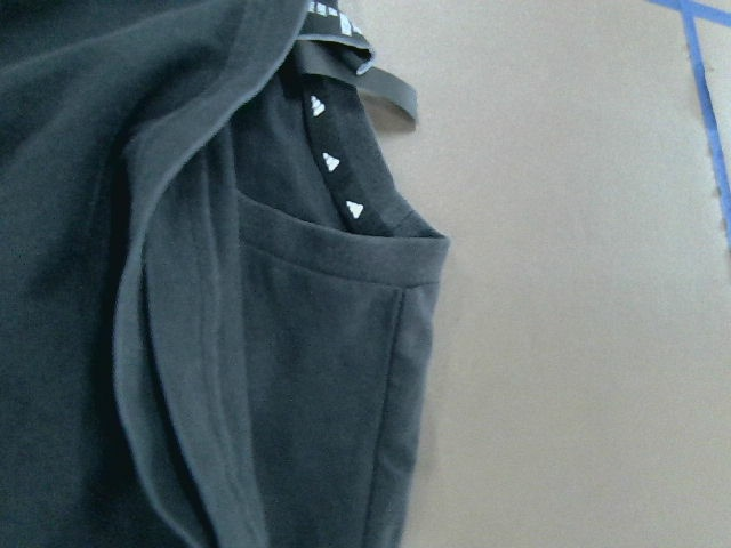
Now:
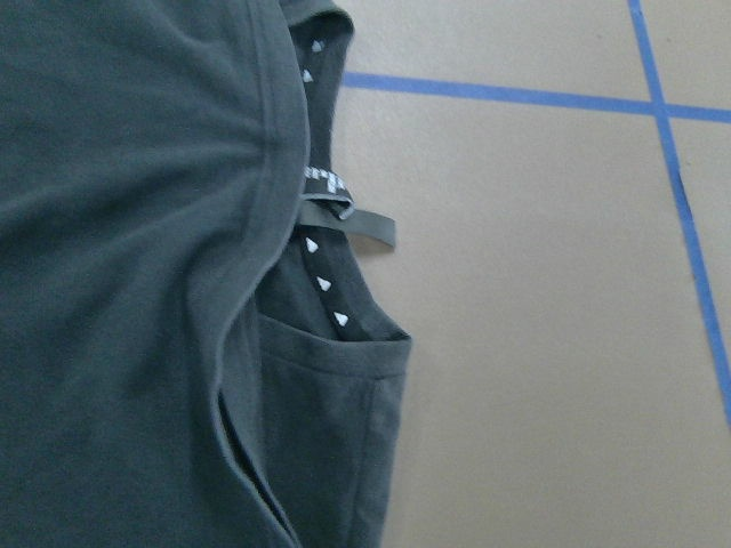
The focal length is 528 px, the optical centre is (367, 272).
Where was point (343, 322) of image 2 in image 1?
[356, 213]
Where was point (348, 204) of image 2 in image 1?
[367, 55]
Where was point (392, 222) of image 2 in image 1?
[413, 91]
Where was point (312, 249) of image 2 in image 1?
[318, 112]
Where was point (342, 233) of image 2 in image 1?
[356, 96]
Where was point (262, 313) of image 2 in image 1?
[248, 196]
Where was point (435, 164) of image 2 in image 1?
[461, 26]
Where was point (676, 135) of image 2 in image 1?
[701, 36]
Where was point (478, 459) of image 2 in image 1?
[514, 391]
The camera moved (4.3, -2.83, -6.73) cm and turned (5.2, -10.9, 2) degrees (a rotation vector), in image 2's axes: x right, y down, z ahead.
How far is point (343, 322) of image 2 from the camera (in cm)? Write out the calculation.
In image 1: (356, 213)
Lens distortion: small
With the camera's turn undone = (356, 213) rotated by (-5.2, 10.9, -2) degrees = (456, 259)
Parallax in x = 456 - 343 = 113 px
Pixels from centre = 456 - 367 = 89 px
Depth = (focal length * move right - pixels from centre * move ahead) / parallax = (528 * 4.3 - 89 * (-6.73)) / 113 = (2270.4 - (-598.97)) / 113 = 2869.37 / 113 = 25.4 cm
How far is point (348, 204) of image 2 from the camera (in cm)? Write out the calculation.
In image 1: (367, 55)
Lens distortion: small
With the camera's turn undone = (367, 55) rotated by (-5.2, 10.9, -2) degrees = (460, 105)
Parallax in x = 460 - 348 = 112 px
Pixels from centre = 460 - 367 = 93 px
Depth = (focal length * move right - pixels from centre * move ahead) / parallax = (528 * 4.3 - 93 * (-6.73)) / 112 = (2270.4 - (-625.89)) / 112 = 2896.29 / 112 = 25.9 cm
